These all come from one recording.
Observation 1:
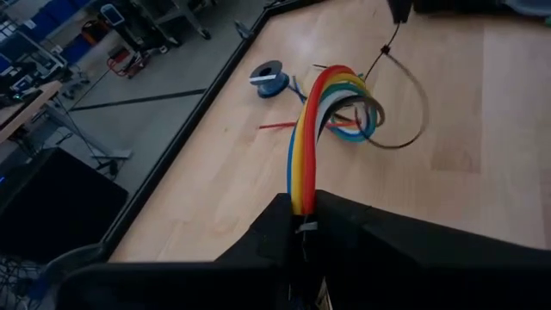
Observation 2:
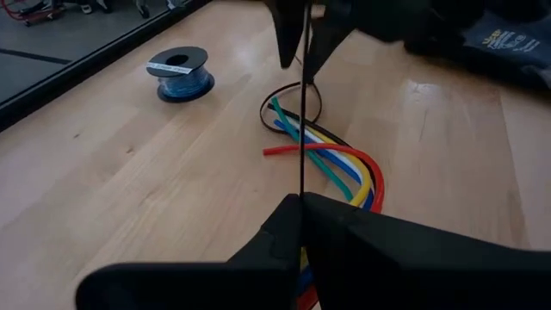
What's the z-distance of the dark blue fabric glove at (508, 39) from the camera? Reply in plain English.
Around 29 cm.
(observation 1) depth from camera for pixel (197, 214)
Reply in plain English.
It's 41 cm away.
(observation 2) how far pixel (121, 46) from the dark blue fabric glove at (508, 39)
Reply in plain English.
I'd say 48 cm.
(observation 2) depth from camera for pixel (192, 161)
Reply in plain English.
24 cm from the camera.
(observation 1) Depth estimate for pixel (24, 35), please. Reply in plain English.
Around 373 cm.
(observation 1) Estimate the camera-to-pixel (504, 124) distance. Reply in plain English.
Close to 29 cm.
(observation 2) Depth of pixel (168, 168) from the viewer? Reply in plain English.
About 24 cm.
